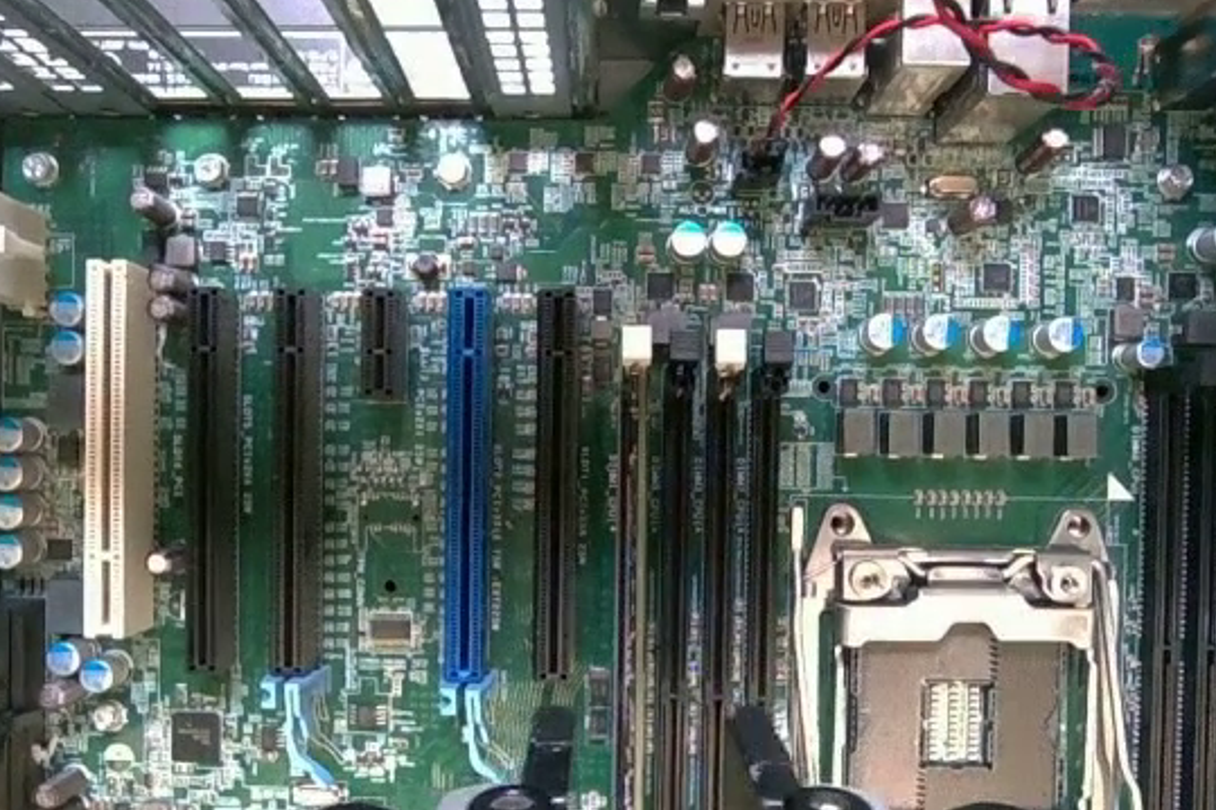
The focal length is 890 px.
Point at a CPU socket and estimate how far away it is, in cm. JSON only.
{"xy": [955, 687], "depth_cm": 20.7}
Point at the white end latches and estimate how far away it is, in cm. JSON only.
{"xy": [637, 346], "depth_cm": 19.2}
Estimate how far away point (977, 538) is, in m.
0.209
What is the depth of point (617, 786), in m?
0.210
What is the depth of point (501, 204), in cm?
21.1
